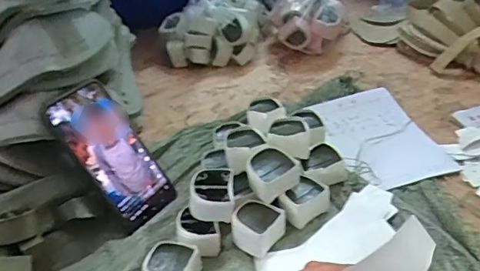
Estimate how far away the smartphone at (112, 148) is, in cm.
47.7
